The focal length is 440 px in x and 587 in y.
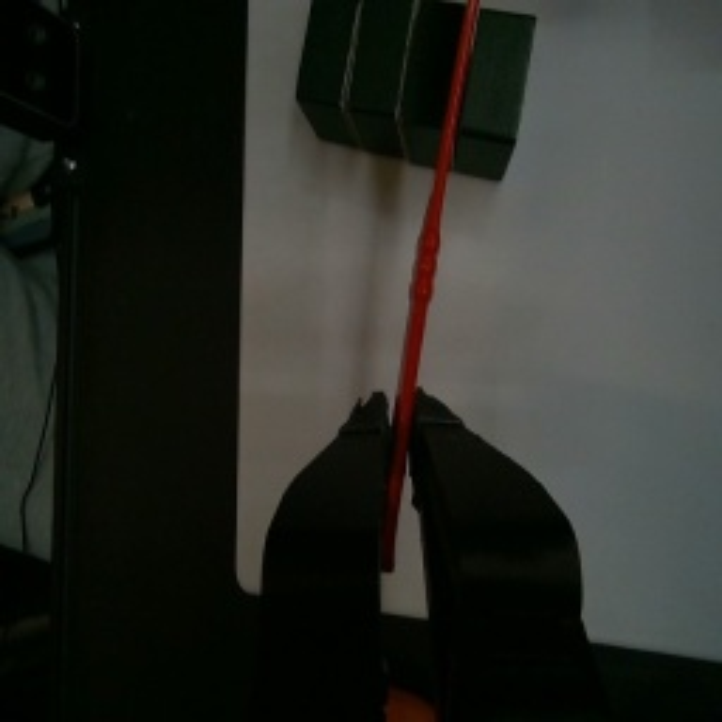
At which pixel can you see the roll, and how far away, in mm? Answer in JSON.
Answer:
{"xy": [418, 94], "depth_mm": 150}

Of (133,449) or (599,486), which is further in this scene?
(133,449)

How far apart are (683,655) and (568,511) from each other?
0.197ft

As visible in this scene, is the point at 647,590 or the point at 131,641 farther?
the point at 131,641

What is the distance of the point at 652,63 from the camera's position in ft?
0.584

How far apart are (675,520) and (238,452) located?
191 millimetres

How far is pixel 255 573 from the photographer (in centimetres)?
21.1

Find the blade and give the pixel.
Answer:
[432,241]

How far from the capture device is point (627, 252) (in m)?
0.180

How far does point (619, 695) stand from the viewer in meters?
0.181

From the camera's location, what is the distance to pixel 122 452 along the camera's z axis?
0.226 meters

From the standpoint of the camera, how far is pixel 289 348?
8.21 inches

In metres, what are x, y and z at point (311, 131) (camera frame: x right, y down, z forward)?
(-0.025, -0.081, 0.207)

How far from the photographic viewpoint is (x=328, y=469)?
0.299ft

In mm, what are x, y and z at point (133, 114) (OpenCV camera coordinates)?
(-119, -96, 226)

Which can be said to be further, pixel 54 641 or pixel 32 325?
pixel 32 325

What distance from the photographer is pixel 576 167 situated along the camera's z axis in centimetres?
18.4

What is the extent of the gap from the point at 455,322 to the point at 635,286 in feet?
0.241

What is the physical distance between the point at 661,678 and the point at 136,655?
24.3 cm
